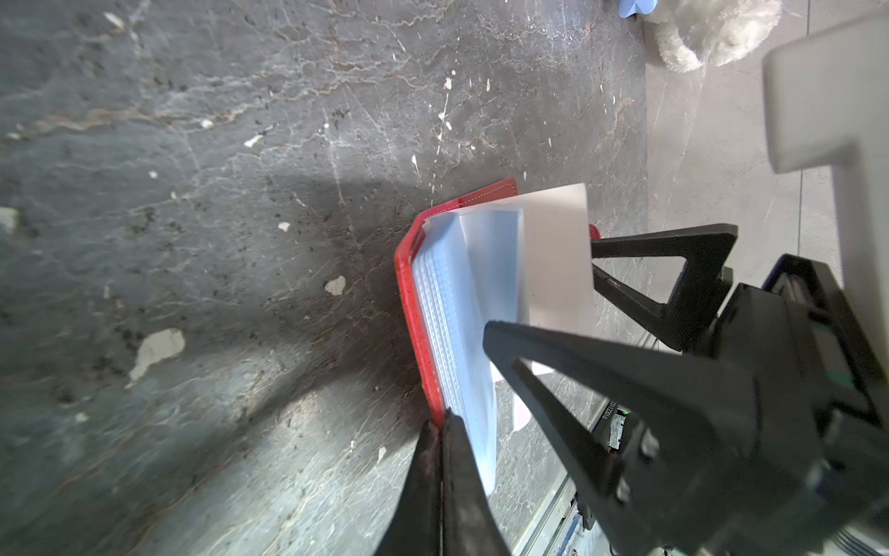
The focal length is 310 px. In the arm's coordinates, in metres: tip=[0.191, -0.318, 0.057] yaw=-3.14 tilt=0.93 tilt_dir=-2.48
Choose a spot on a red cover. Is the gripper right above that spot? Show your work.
Red cover: pixel (415, 321)
Spot straight below the gripper: (360, 403)
Offset right in the picture ≈ -0.010 m (as if seen from straight overhead; perspective puts the point's pixel right of the landing spot)
Offset up in the picture ≈ 0.035 m
Picture right, in the arm's axes = (cos(yaw), sin(yaw)) = (cos(-3.14), sin(-3.14)) = (-1.000, -0.002)
Picture up, in the arm's axes = (-sin(yaw), cos(yaw)) = (0.002, -1.000)
Move = offset right × picture right + offset up × picture up = -0.010 × (-1.000, -0.002) + 0.035 × (0.002, -1.000) = (0.010, -0.035) m
Target = tip + move = (0.191, -0.318) + (0.010, -0.035) = (0.201, -0.353) m
Length of the move = √(0.010² + (-0.035)²) = 0.036 m
Lined up (within 0.02 m)? 0.036 ≥ 0.02, so no
